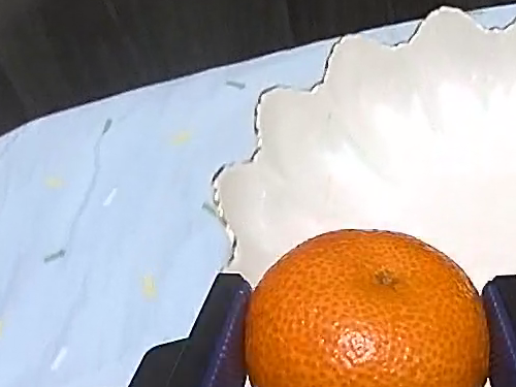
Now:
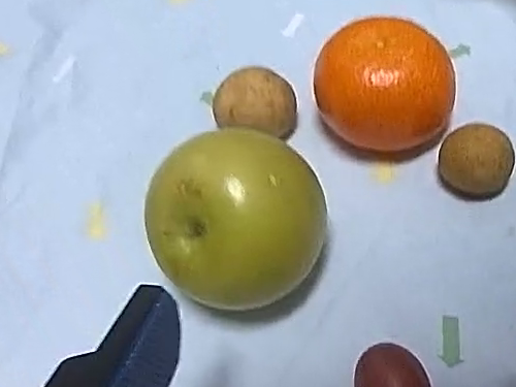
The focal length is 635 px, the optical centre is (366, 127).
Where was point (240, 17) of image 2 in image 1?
out of view
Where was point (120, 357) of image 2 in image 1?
on the gripper
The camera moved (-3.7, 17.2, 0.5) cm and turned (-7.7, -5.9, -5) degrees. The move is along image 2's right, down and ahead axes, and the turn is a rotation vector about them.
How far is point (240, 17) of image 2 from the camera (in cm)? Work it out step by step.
Same point in image 1: out of view, so can't triangulate
Depth by eye ≈ 25.4 cm
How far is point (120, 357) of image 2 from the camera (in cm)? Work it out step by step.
Same point in image 1: it moves with the camera, so can't triangulate
Depth by eye ≈ 8.8 cm
